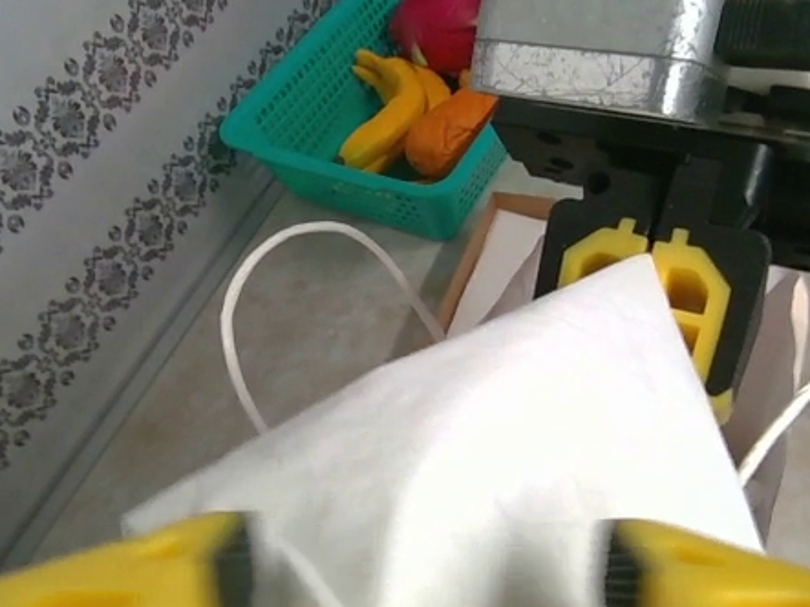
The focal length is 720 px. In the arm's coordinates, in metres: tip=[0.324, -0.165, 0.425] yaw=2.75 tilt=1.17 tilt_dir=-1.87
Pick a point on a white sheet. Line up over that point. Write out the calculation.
White sheet: pixel (470, 467)
Spot straight below the gripper: (429, 551)
Gap right in the picture ≈ 0.006 m
Gap up in the picture ≈ 0.011 m
Picture right, in the arm's axes = (cos(yaw), sin(yaw)) = (cos(2.75), sin(2.75)) = (-0.924, 0.382)
Picture up, in the arm's axes = (-sin(yaw), cos(yaw)) = (-0.382, -0.924)
Move = gap right × picture right + gap up × picture up = 0.006 × (-0.924, 0.382) + 0.011 × (-0.382, -0.924) = (-0.010, -0.008) m
New position = tip + move = (0.324, -0.165) + (-0.010, -0.008) = (0.314, -0.173) m
Distance to move = √((-0.010)² + (-0.008)²) = 0.013 m
Already lined up (within 0.02 m)? 0.013 < 0.02, so yes
